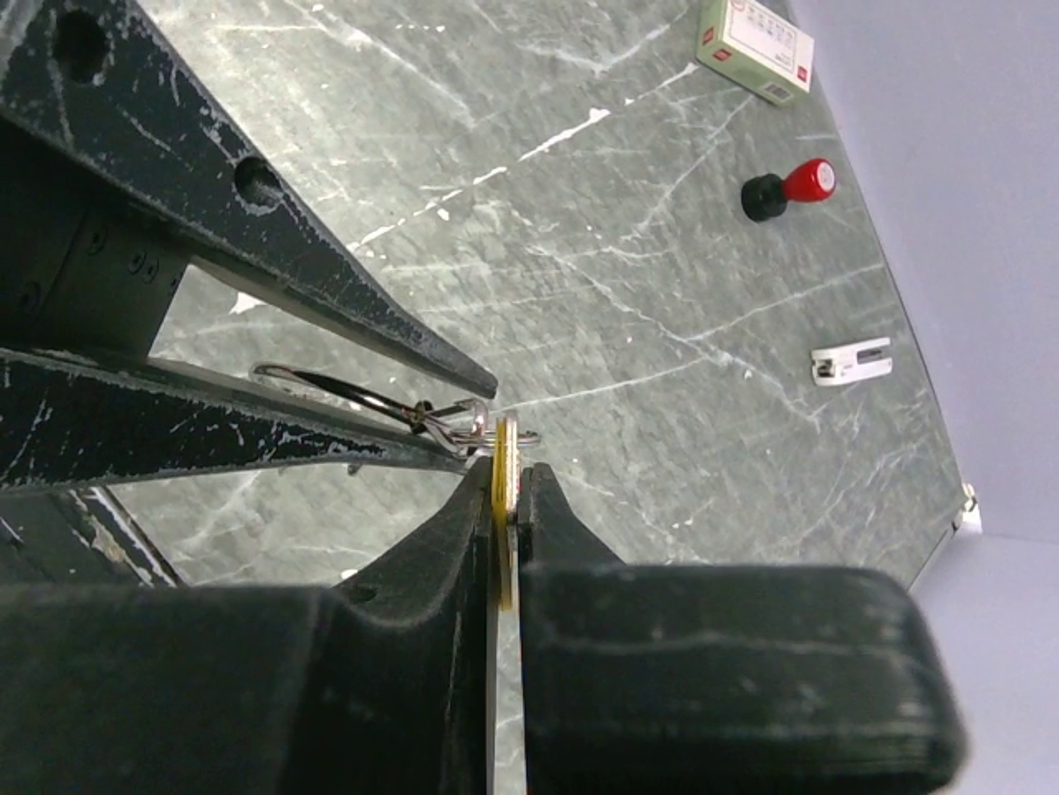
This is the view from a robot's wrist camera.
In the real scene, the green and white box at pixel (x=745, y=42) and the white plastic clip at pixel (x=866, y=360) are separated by 12.6 inches, point to point.
